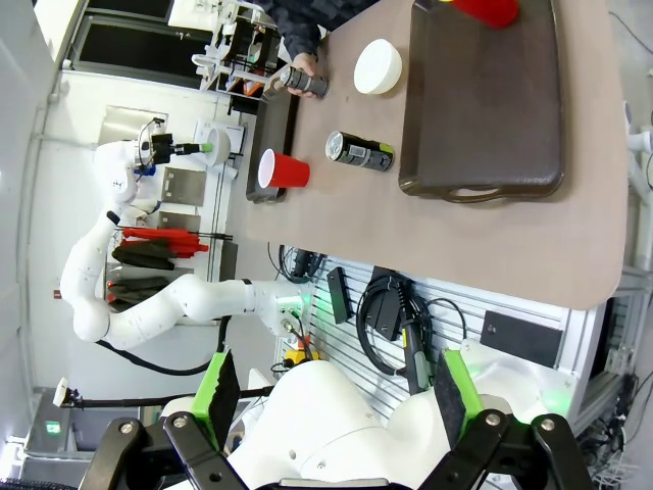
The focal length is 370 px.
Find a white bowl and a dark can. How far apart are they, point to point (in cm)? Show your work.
White bowl: at (378, 71), depth ≈ 61.6 cm
Dark can: at (345, 148), depth ≈ 58.8 cm
Difference across the image ≈ 17.1 cm
Depth difference = 61.6 - 58.8 = 2.8 cm
Straight-line distance = √(difference across the image² + depth difference²) = √(17.1² + 2.8²) = 17.3 cm
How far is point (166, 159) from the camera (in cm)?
97.8
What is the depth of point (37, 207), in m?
3.352
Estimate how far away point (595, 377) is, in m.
0.721
